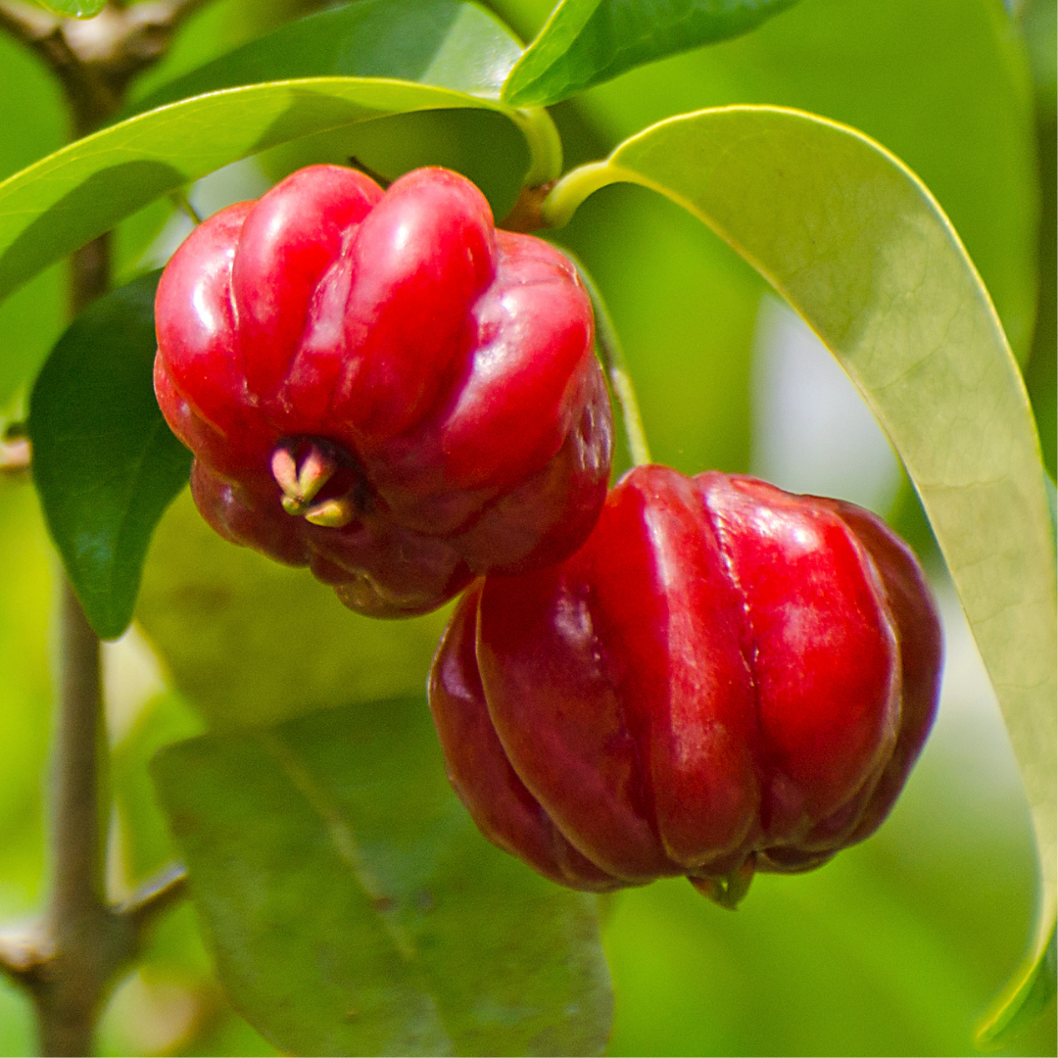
Behind the dried calyx located at (315, 481), at a greater camera distance, sits the short green stem located at (617, 370), by 2.4 centimeters.
The fruit cluster located at (583, 590) appears at a camera distance of 10.1 centimeters.
From the lens, the surface at (778, 815) is about 10.3 centimeters away.
The green leaf located at (106, 450) is at a depth of 11.2 centimeters.
